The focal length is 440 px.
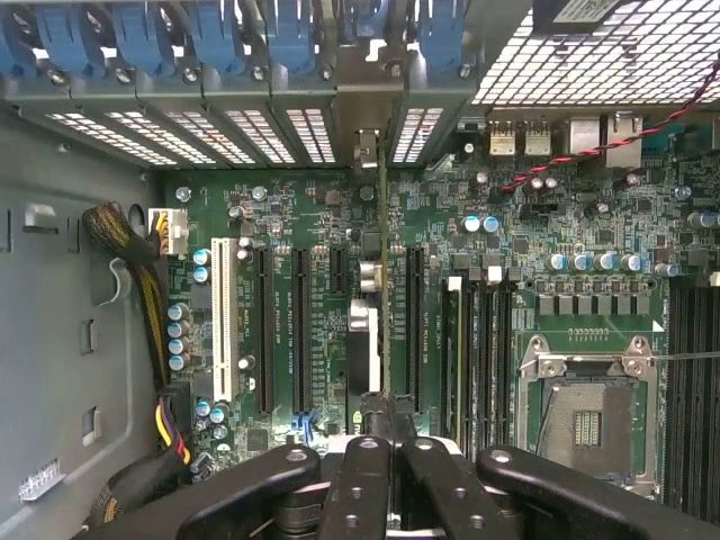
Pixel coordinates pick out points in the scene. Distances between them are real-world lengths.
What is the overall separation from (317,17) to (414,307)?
148mm

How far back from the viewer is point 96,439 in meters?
0.19

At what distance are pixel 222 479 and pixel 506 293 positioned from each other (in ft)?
0.59

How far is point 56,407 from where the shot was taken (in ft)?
0.55

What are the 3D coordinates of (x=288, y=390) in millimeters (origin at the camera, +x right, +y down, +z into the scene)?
(-39, 63, 244)

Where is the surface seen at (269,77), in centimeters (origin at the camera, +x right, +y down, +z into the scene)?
(-2.6, -5.9, 13.1)

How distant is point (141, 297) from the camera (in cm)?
22.6

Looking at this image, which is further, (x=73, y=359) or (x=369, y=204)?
(x=369, y=204)

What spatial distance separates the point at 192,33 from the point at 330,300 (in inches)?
5.93

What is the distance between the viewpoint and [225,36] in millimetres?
116

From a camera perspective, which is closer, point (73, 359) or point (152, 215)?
point (73, 359)

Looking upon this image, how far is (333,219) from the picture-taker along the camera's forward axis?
240 millimetres

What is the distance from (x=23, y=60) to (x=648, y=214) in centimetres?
27.8

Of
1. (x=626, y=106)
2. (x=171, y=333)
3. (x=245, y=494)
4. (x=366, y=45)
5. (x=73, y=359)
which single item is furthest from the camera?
(x=171, y=333)

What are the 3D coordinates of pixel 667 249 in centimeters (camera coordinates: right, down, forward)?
(16.7, -1.4, 23.7)

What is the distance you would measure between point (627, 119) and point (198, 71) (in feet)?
0.63

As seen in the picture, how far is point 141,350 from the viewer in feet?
0.75

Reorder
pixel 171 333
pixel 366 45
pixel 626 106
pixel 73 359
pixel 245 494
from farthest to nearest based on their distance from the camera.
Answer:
pixel 171 333
pixel 626 106
pixel 73 359
pixel 366 45
pixel 245 494

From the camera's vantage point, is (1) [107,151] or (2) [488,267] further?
(2) [488,267]

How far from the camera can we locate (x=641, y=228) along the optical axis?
238mm

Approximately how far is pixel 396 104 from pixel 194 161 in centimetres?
12.3

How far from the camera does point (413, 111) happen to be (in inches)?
5.84

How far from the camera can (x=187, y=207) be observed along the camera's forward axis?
24.1 centimetres
